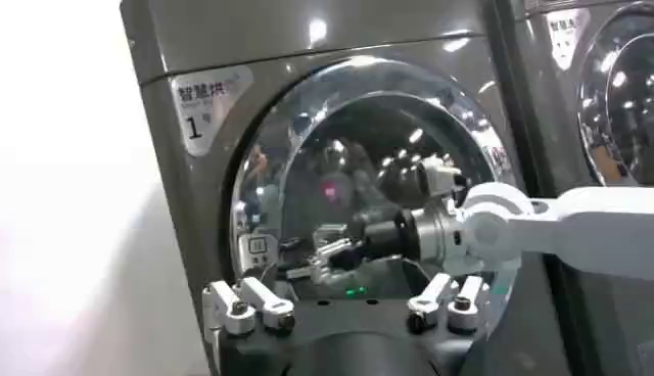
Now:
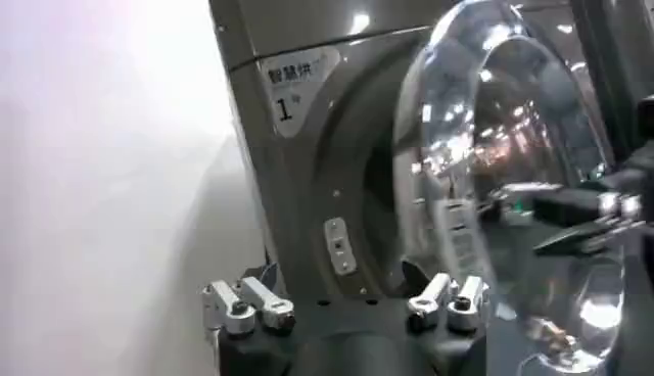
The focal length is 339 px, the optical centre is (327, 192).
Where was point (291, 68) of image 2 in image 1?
[202, 87]
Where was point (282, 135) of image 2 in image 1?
[192, 153]
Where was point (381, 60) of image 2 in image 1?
[295, 82]
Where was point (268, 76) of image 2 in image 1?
[178, 93]
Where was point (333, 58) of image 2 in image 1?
[246, 79]
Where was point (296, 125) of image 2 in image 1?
[206, 143]
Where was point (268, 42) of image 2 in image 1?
[179, 59]
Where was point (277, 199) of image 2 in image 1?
[186, 217]
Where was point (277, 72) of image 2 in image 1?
[187, 89]
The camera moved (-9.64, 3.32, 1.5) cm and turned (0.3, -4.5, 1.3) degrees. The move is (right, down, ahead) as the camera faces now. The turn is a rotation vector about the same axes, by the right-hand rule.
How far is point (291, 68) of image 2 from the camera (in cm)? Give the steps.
Match in image 1: (202, 87)
Lens distortion: small
With the camera's turn undone = (202, 87) rotated by (-0.3, 4.5, -1.3) degrees = (229, 94)
Disparity in x = 229 - 291 = -62 px
Pixels from centre = 229 - 327 = -98 px
Depth = (focal length * move right - pixels from centre * move ahead) / disparity = (339 * (-9.64) - (-98) * 1.5) / (-62) = (-3267.96 - (-147)) / (-62) = -3120.96 / (-62) = 50.3 cm
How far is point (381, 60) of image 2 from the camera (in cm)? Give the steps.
Match in image 1: (295, 82)
Lens distortion: small
With the camera's turn undone = (295, 82) rotated by (-0.3, 4.5, -1.3) degrees = (319, 85)
Disparity in x = 319 - 381 = -62 px
Pixels from centre = 319 - 327 = -8 px
Depth = (focal length * move right - pixels from centre * move ahead) / disparity = (339 * (-9.64) - (-8) * 1.5) / (-62) = (-3267.96 - (-12)) / (-62) = -3255.96 / (-62) = 52.5 cm
